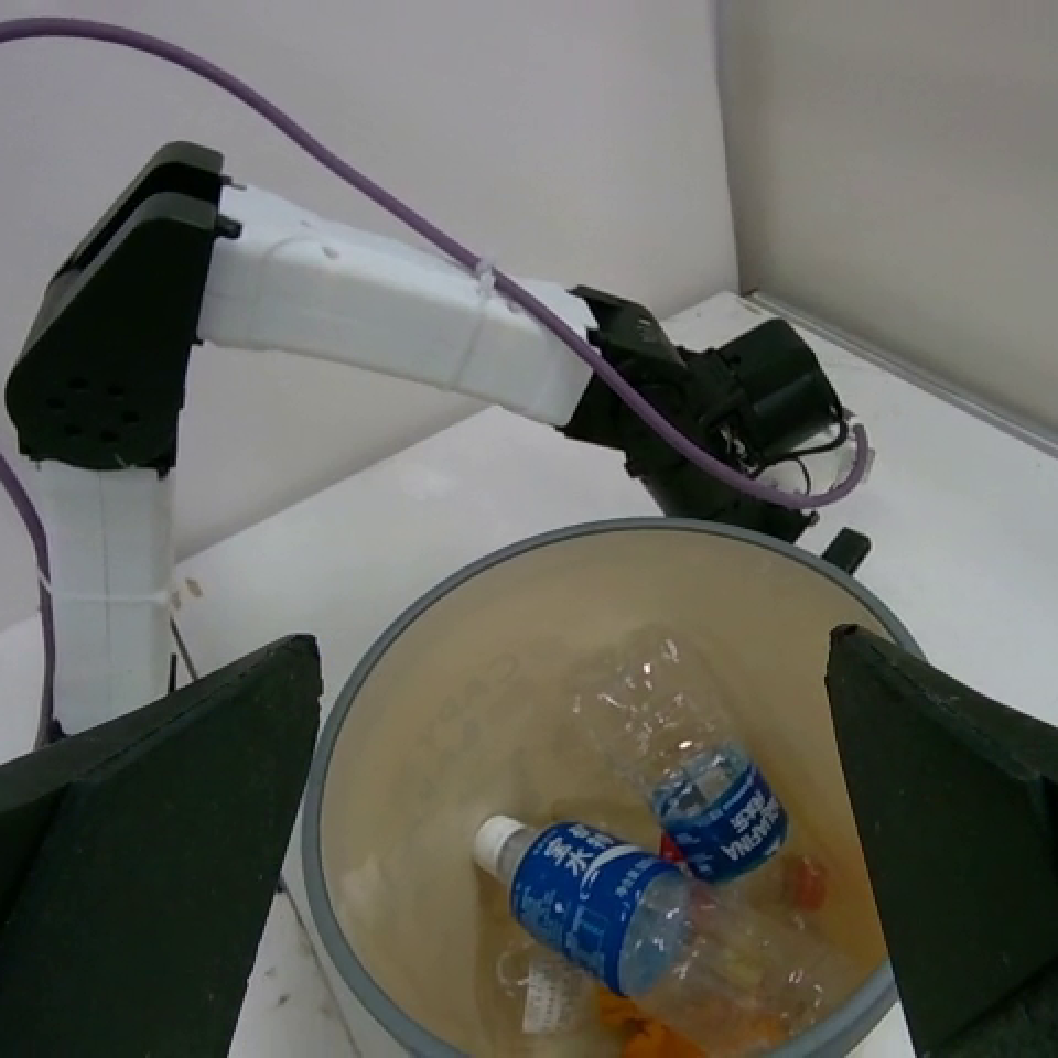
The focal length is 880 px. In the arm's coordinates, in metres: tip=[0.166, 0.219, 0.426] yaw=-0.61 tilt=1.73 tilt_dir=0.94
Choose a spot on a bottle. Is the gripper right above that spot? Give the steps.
Bottle: pixel (704, 964)
Spot straight below the gripper: below the image
Offset right in the image ≈ 0.014 m
Offset up in the image ≈ 0.064 m
Image right, in the arm's axes = (cos(yaw), sin(yaw)) = (cos(-0.61), sin(-0.61)) = (0.820, -0.573)
Image up, in the arm's axes = (-sin(yaw), cos(yaw)) = (0.573, 0.820)
Move = offset right * image right + offset up * image up = 0.014 * (0.820, -0.573) + 0.064 * (0.573, 0.820) = (0.048, 0.044) m
Goal = tip + move = (0.166, 0.219) + (0.048, 0.044) = (0.214, 0.263) m
Distance to move = sqrt(0.048^2 + 0.044^2) = 0.065 m
Lined up (within 0.02 m)? 0.065 >= 0.02, so no
